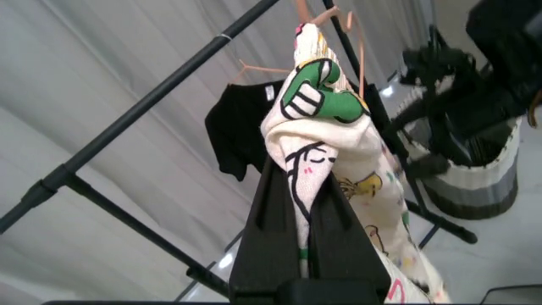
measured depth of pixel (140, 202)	137.7 centimeters
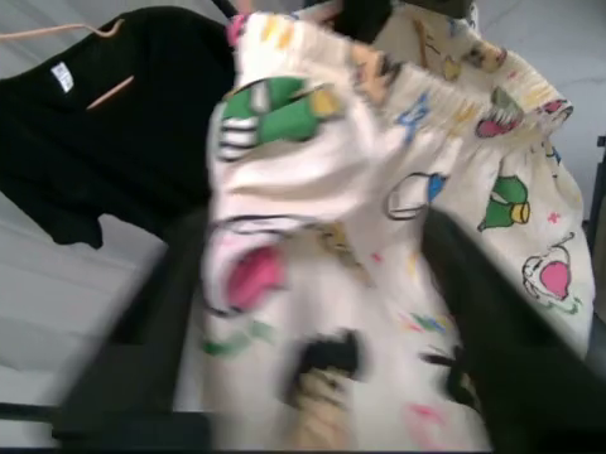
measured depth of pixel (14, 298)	120.5 centimeters
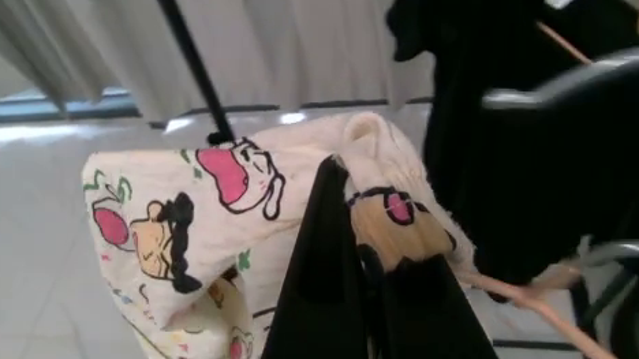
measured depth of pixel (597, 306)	101.5 centimeters
